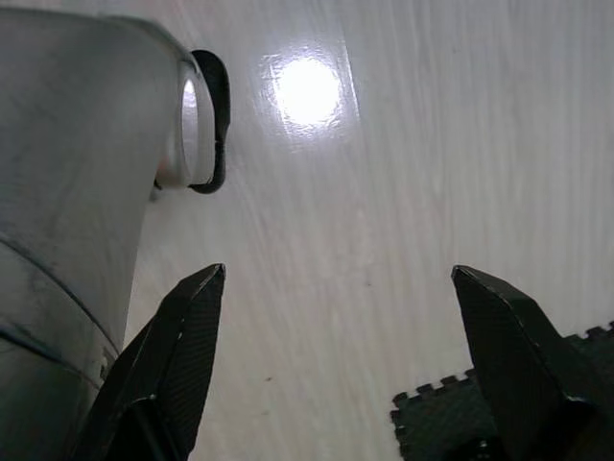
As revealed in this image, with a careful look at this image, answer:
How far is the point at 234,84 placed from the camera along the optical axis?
0.536 metres

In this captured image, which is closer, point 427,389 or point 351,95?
point 351,95

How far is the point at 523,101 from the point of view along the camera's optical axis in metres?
0.596

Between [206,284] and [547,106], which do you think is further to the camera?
[547,106]

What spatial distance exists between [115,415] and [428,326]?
67.3cm

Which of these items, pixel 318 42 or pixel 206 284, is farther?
pixel 318 42

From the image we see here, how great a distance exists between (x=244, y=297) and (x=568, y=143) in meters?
0.586

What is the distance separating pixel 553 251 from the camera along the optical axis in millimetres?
669

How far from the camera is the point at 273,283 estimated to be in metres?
0.621

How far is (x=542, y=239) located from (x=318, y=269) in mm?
391

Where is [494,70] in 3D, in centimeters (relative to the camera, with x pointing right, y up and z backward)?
(27.7, 23.1, -56.8)

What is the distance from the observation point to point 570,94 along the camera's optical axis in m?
0.604

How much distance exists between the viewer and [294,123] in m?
0.553

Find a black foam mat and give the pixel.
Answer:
[452, 423]

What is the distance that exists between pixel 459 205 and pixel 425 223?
0.197ft

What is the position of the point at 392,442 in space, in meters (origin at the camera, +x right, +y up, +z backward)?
(0.160, -0.404, -0.719)

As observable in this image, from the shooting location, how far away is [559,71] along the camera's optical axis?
0.590 meters

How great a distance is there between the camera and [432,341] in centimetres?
68.6
